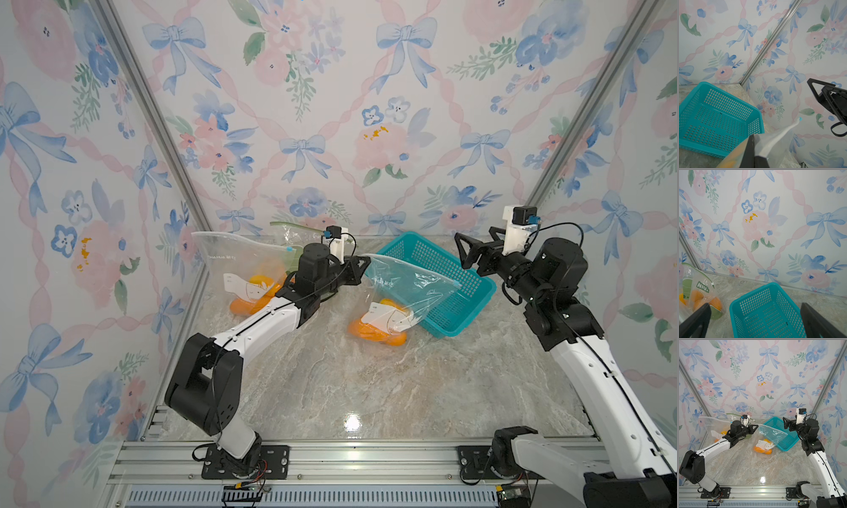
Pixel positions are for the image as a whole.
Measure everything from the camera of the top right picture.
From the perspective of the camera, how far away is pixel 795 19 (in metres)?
0.66

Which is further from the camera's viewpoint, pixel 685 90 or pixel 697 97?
pixel 685 90

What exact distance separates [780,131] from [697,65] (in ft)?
1.70

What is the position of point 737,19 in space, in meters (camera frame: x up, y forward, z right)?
(0.288, 0.446, -0.123)

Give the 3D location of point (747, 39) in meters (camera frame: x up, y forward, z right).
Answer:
(0.255, 0.576, -0.095)

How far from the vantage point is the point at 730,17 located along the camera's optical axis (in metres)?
0.41

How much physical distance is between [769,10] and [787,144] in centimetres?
62.8

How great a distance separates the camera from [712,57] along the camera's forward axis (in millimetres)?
482

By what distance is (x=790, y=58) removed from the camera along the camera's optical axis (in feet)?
2.23

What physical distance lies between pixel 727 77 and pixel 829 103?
627 mm

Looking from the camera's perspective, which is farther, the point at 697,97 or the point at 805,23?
the point at 805,23

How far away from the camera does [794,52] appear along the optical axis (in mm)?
669

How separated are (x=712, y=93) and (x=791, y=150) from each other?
658 mm

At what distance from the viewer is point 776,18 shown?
627 millimetres

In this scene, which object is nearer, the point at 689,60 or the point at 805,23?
the point at 689,60

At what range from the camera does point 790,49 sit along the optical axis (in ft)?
2.22

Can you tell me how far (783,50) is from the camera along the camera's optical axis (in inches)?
27.58

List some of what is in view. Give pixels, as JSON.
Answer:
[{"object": "small teal slider", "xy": [800, 119]}]
